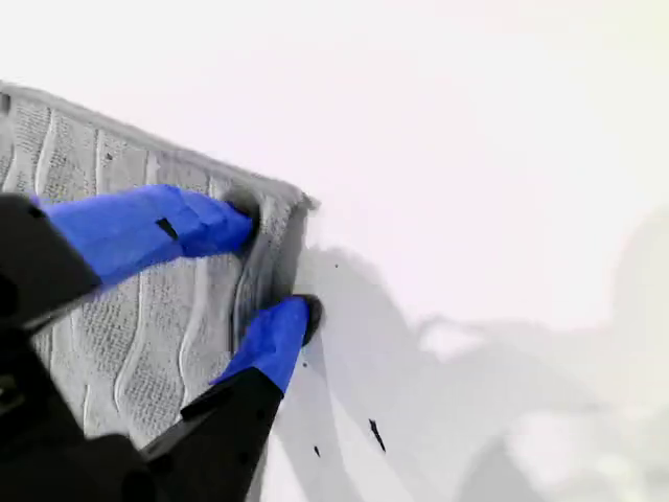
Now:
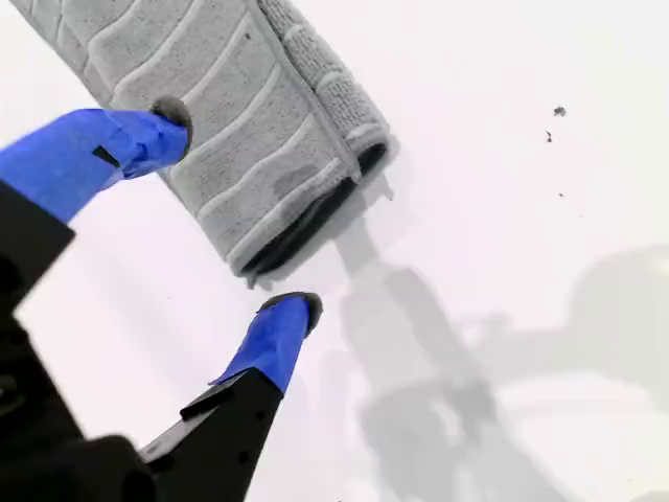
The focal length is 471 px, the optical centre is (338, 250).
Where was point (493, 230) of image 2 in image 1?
out of view
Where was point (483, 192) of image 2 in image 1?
out of view
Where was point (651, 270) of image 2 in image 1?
out of view
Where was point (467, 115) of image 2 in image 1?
out of view
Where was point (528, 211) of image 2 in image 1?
out of view
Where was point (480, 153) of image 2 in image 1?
out of view
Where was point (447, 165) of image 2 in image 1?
out of view
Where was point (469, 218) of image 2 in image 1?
out of view
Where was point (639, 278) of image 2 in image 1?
out of view
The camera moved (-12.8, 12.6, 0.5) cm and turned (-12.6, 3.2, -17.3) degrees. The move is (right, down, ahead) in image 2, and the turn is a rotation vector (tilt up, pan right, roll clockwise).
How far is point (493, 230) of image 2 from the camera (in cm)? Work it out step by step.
Same point in image 1: out of view, so can't triangulate
Estimated depth ~ 17.2 cm
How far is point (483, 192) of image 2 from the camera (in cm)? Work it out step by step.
Same point in image 1: out of view, so can't triangulate
Estimated depth ~ 17.0 cm
